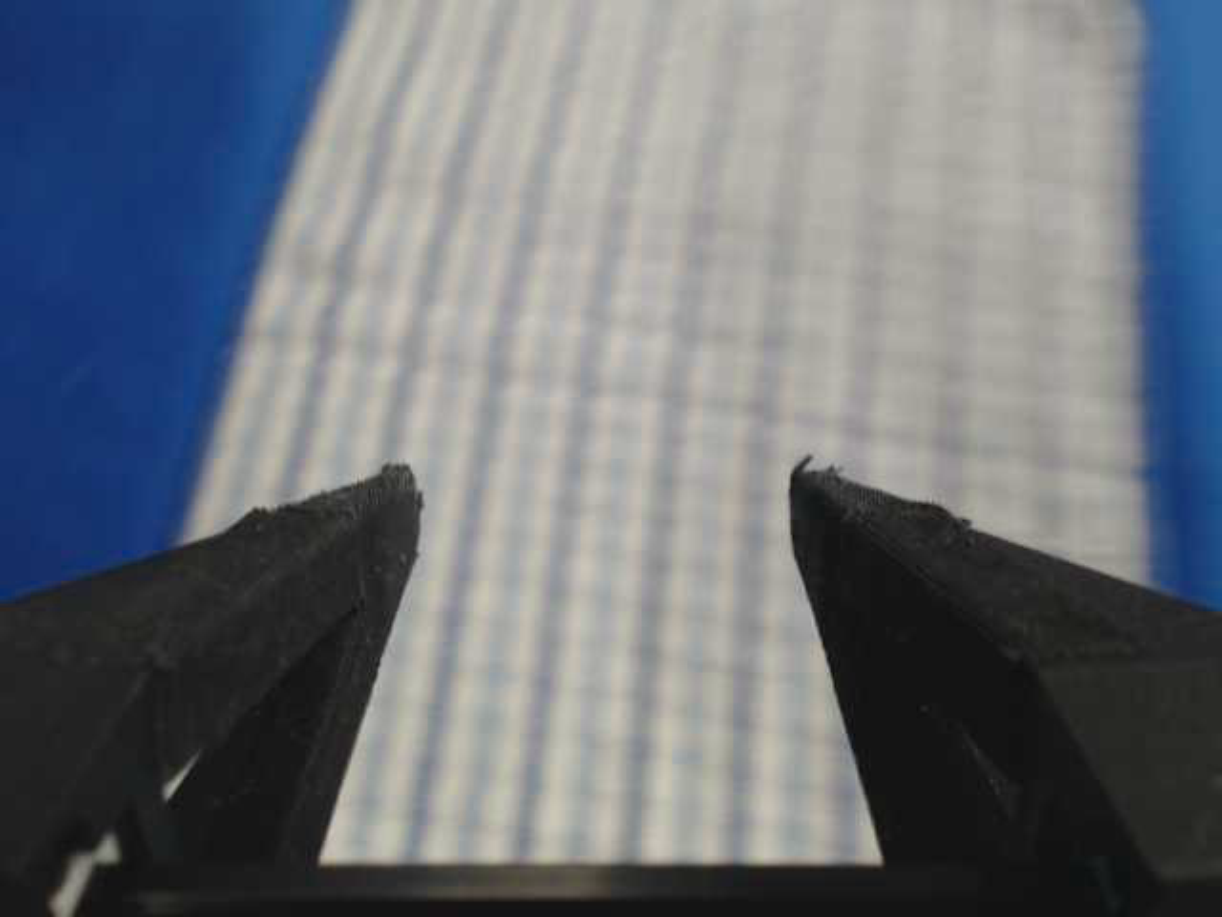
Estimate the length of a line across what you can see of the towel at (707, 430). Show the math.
Actual size ≈ 26.3 cm
Edge pixels: (214, 430), (1140, 430)
Size in the image = 1140 − 214 = 926 px
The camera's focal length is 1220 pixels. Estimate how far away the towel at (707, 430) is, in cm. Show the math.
Depth = focal length × actual size / size in the image = 1220 × 26.3 / 926 = 34.7 cm
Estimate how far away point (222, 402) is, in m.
0.352
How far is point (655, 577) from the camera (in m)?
0.325
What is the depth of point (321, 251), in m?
0.379
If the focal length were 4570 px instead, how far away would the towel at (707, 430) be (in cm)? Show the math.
Depth = focal length × actual size / size in the image = 4570 × 26.3 / 926 = 129.8 cm
